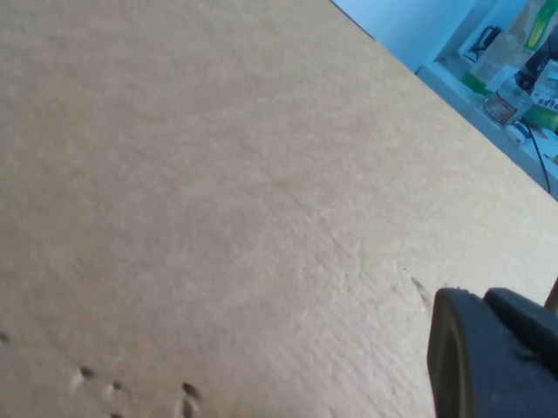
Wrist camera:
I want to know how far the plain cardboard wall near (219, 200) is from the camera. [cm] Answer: Somewhere near 13.6 cm.
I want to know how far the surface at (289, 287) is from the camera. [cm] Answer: Somewhere near 12.9 cm.
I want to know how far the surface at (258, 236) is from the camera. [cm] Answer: Somewhere near 13.5 cm.
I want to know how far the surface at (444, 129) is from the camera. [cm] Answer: Somewhere near 23.1 cm.
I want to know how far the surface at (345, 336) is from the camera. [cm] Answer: Somewhere near 12.8 cm.
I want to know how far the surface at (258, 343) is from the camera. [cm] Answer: Somewhere near 11.5 cm.
